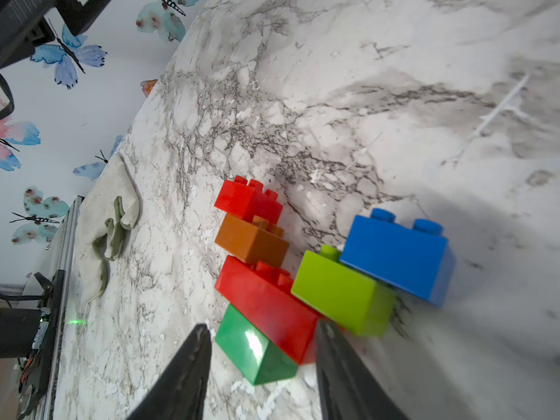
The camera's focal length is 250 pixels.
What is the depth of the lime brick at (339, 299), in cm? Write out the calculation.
True size ≈ 1.9 cm
Edge pixels: (328, 317), (357, 272)
Size in pixels = √((357 - 328)² + (317 - 272)²) = 54 px
Depth = focal length · true size / size in pixels = 250 · 1.9 / 54 = 8.8 cm
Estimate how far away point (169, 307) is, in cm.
21.5
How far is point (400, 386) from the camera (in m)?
0.10
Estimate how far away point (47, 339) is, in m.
0.37
